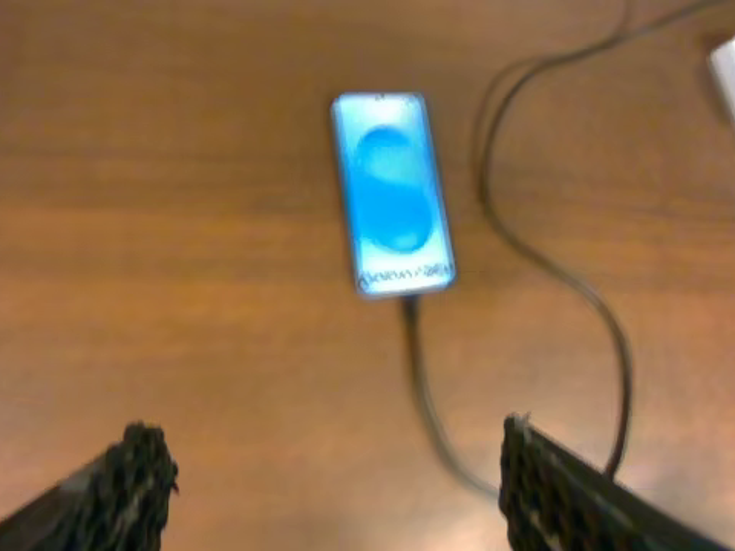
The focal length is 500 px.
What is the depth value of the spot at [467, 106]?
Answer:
42.6 cm.
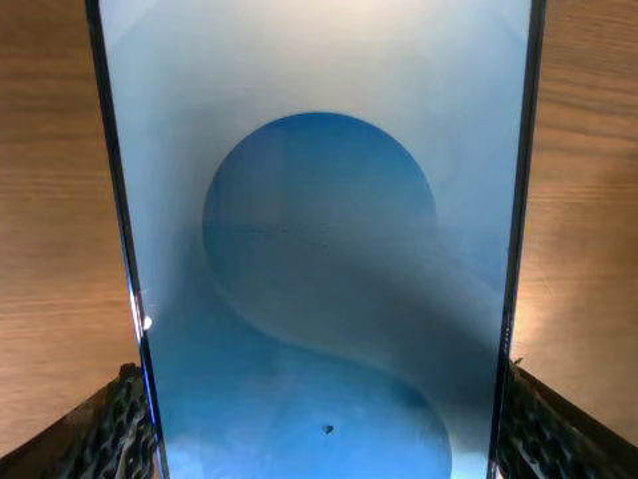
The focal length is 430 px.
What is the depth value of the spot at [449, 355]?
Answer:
9.1 cm.
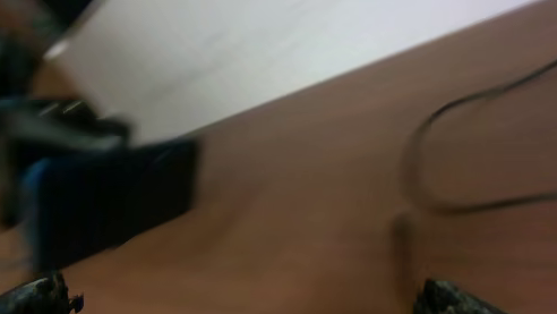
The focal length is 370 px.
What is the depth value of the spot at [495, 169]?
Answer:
32.0 cm.
